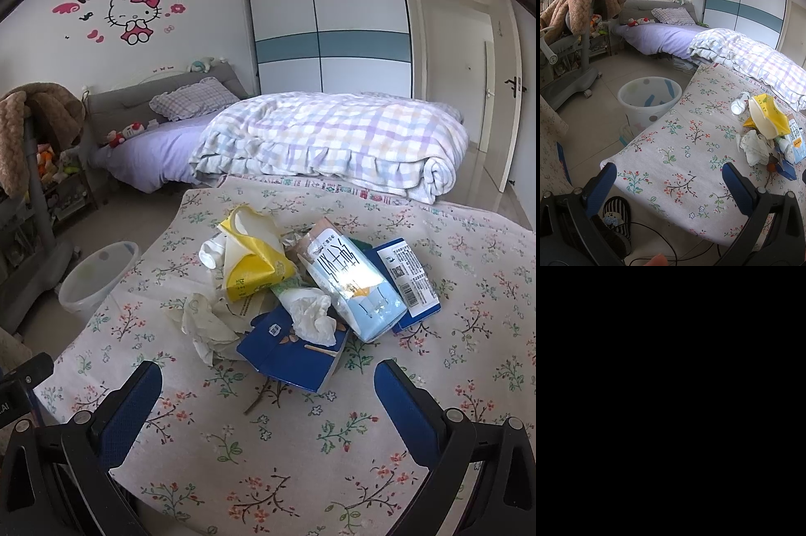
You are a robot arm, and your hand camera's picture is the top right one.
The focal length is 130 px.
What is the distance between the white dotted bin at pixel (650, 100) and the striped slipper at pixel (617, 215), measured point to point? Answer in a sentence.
That's roughly 43.8 cm.
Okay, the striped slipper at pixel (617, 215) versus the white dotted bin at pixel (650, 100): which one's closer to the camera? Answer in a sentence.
The striped slipper is nearer the lens.
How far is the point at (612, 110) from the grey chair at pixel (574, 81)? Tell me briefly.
About 47.8 cm, straight-line.
